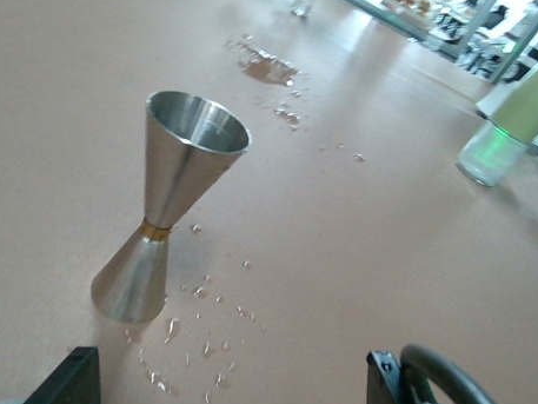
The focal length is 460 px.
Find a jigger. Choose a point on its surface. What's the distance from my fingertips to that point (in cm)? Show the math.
Where the fingertips would meet: pixel (233, 373), depth: about 16.4 cm
Jigger: pixel (179, 177), depth: about 19.2 cm
Forward = object depth - fingertip depth = 19.2 - 16.4 = 2.8 cm
Right of the fingertips: about -2.4 cm
Down from the fingertips: about -7.2 cm
Distance = sqrt(forward^2 + right^2 + down^2) = sqrt(2.8^2 + (-2.4)^2 + (-7.2)^2) = 8.1 cm
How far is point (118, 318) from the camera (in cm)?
24.2
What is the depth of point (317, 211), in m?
0.42
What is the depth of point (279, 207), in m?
0.40
